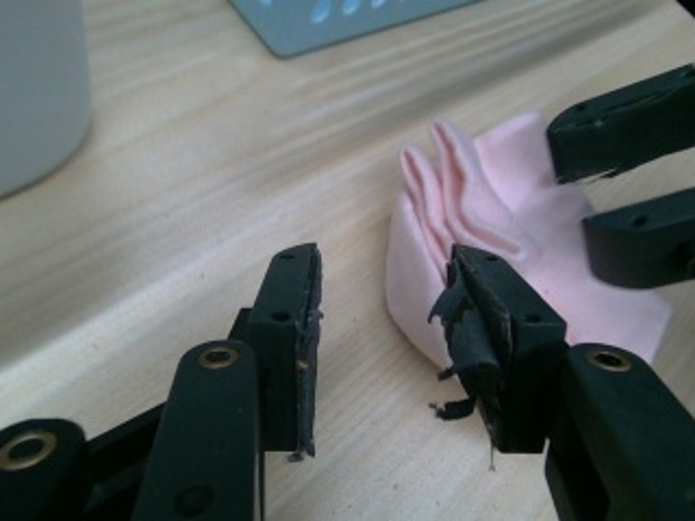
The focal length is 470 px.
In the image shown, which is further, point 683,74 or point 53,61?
point 683,74

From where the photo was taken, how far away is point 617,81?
0.26 meters

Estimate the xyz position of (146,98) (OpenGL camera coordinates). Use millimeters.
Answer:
(-67, 54, -156)

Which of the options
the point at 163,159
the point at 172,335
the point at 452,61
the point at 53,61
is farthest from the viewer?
the point at 452,61

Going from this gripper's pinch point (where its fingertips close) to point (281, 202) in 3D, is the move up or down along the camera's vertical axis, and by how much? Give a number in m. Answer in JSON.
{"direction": "up", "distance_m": 0.026}

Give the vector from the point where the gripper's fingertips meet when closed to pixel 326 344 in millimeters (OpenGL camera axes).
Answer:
(-15, -17, -27)

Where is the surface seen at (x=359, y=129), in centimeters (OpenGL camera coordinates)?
(0.4, 5.0, -18.1)

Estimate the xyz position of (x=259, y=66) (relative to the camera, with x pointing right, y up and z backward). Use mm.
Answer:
(-33, 74, -178)

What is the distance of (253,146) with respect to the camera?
0.16 meters

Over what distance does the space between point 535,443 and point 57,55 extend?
0.410 feet

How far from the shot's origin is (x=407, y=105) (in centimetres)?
19.5

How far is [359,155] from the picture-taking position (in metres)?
0.17

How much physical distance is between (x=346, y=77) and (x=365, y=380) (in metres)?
0.12

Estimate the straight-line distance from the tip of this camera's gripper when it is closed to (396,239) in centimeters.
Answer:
2.9

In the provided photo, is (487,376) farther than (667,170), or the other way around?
(667,170)

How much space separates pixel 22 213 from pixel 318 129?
9.8 centimetres

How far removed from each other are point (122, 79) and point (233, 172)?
0.161 ft

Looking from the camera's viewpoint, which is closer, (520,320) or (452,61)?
(520,320)

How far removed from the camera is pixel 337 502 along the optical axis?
124 mm

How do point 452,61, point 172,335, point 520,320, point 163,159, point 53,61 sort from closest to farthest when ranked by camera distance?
point 520,320, point 53,61, point 172,335, point 163,159, point 452,61

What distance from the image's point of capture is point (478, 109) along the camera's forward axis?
20.8cm

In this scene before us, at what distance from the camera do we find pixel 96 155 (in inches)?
5.59

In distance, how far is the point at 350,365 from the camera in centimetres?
14.0

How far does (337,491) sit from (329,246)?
73mm

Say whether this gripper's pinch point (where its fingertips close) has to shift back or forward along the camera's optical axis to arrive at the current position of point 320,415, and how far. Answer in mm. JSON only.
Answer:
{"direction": "forward", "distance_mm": 18}

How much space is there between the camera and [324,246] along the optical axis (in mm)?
154

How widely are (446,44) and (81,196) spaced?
0.560 ft
